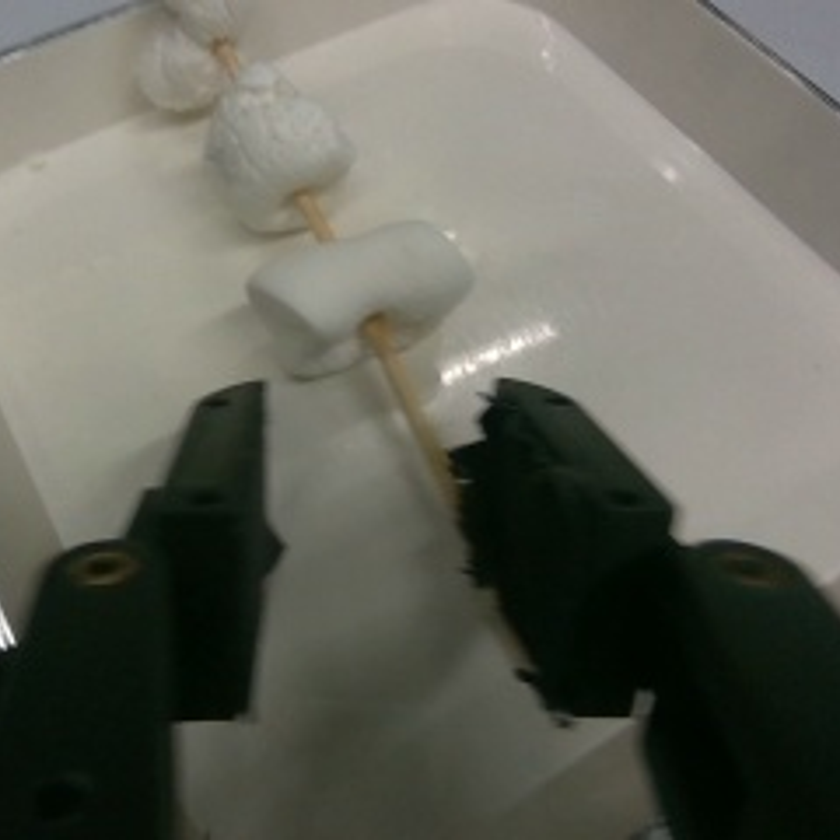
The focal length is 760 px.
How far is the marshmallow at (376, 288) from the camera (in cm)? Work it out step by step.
True size ≈ 2.9 cm
Opposite edges: (271, 327), (462, 257)
Size in the image = √((462 - 271)² + (327 - 257)²) = 203 px
Distance = focal length · true size / size in the image = 760 · 2.9 / 203 = 10.9 cm
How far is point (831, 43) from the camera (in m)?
0.159
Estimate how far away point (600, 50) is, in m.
0.152
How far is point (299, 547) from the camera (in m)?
0.111
